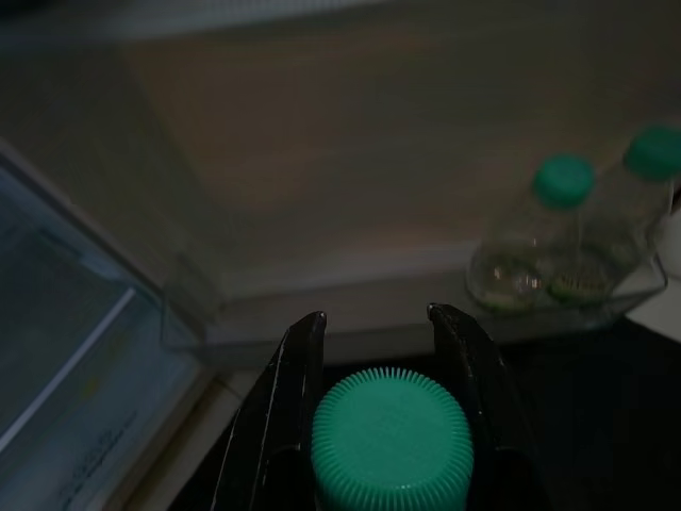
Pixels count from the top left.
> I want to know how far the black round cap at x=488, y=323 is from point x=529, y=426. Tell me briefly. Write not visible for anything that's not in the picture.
not visible
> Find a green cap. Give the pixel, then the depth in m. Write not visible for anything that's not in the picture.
x=391, y=437, 0.072 m
